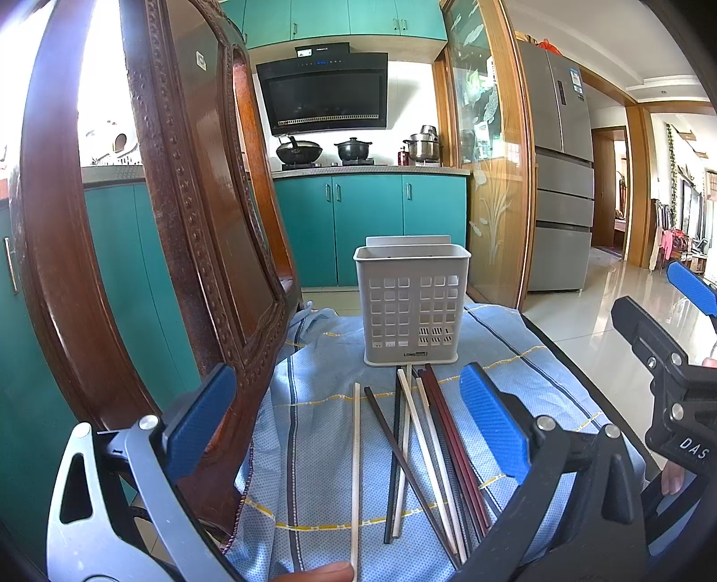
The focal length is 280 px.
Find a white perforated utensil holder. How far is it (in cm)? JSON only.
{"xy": [412, 303], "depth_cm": 37.6}
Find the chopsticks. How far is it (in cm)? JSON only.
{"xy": [427, 454], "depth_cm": 24.9}
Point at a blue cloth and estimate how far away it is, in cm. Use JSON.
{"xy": [321, 402], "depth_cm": 33.8}
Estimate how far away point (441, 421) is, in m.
0.290
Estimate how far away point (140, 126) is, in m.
0.158
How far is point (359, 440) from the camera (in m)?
0.275
